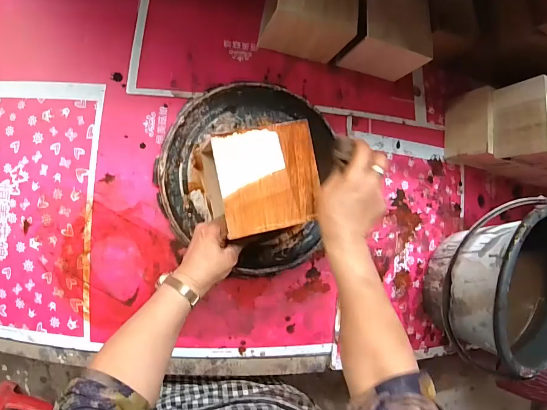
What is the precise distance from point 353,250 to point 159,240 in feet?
0.941

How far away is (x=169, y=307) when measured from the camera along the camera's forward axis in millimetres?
397

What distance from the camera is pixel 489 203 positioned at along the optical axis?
0.723 meters

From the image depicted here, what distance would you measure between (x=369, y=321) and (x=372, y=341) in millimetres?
23

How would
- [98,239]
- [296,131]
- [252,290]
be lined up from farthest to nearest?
[252,290] → [98,239] → [296,131]

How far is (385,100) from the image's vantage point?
658mm

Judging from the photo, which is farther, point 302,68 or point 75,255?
point 302,68

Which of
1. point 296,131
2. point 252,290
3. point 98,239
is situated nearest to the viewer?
point 296,131

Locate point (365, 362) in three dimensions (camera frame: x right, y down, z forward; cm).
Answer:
(10.0, 17.0, 37.2)

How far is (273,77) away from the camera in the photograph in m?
0.598

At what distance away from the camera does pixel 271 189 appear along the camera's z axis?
45.4 cm

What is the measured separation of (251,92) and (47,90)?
335 millimetres

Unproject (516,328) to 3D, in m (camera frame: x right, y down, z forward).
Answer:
(0.494, 0.256, 0.617)

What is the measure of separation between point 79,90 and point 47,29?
0.139 meters

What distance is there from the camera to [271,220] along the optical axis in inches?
17.90

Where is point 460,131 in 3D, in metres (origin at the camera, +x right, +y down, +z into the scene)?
(0.359, -0.135, 0.648)

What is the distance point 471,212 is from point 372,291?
0.438 meters

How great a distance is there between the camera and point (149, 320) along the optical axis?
1.225 feet

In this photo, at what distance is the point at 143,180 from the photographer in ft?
1.782

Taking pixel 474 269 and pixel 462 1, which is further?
pixel 462 1

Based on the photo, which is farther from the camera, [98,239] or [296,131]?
[98,239]

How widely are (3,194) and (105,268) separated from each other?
205 mm

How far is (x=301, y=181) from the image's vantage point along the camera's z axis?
0.465m
